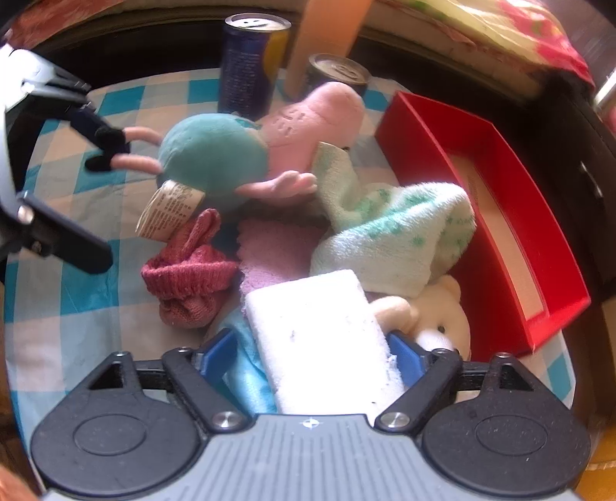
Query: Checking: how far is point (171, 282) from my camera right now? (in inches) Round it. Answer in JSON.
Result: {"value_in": 6}
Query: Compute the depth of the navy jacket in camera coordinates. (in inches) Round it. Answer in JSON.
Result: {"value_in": null}
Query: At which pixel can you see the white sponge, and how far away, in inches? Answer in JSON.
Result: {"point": [323, 340], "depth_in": 5}
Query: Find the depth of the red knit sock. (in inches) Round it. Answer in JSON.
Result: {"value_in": 6}
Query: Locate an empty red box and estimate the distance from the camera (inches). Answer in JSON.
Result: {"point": [496, 216], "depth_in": 12}
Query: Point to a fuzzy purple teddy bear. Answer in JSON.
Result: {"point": null}
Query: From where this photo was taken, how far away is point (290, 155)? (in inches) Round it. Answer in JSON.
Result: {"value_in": 7}
